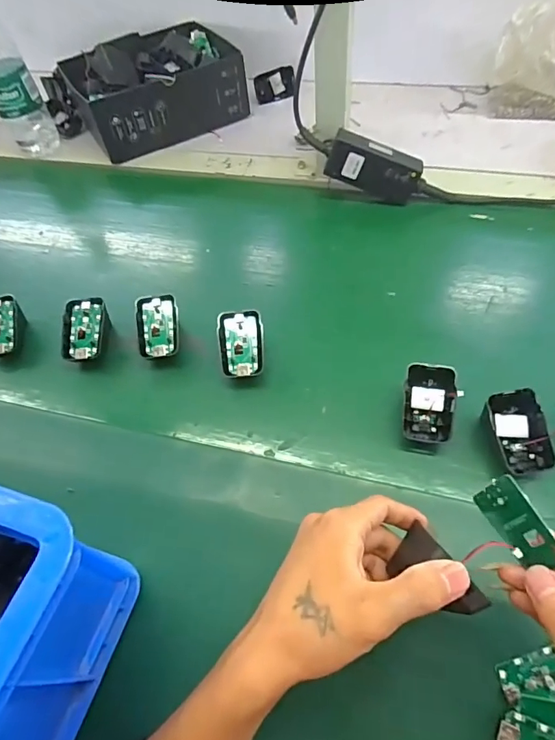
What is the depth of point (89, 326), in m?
0.475
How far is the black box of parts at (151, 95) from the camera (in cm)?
71.3
